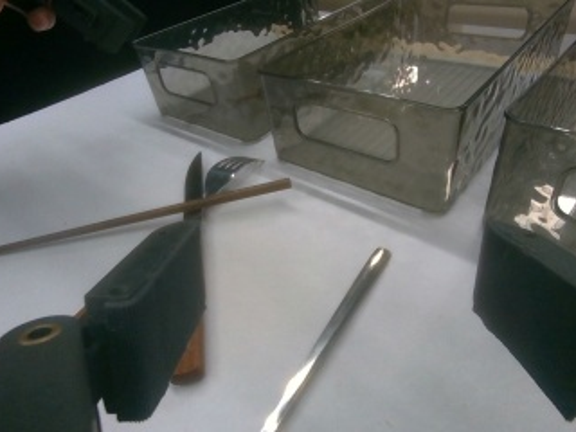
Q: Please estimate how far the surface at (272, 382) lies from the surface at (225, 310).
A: 5.2 cm
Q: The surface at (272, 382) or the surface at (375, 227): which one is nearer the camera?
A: The surface at (272, 382)
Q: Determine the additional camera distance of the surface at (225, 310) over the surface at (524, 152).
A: 3.2 cm
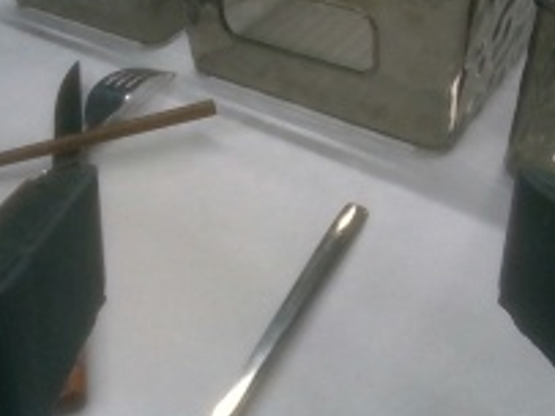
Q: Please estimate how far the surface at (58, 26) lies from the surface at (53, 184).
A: 33.3 cm
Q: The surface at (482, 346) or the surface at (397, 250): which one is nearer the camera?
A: The surface at (482, 346)
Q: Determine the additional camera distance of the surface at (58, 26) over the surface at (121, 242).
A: 13.7 cm
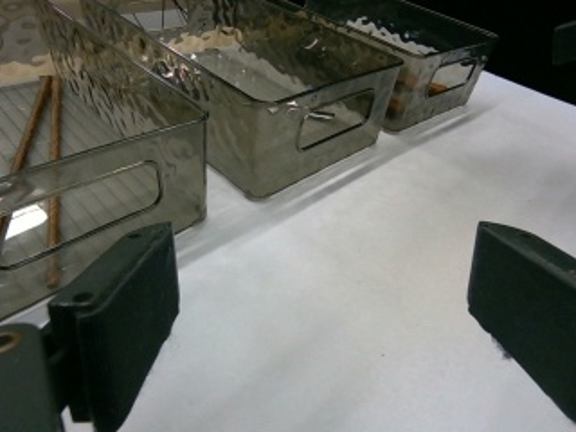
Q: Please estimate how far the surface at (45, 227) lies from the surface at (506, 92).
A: 53.1 cm
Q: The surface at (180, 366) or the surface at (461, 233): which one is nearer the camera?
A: The surface at (180, 366)
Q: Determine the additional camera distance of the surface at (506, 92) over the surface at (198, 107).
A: 28.5 cm
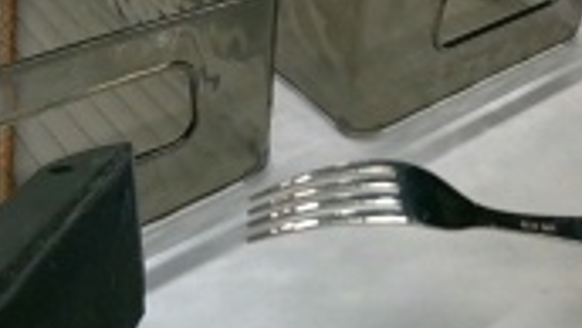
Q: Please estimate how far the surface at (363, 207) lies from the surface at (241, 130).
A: 6.1 cm
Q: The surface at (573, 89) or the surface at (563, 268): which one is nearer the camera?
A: The surface at (563, 268)
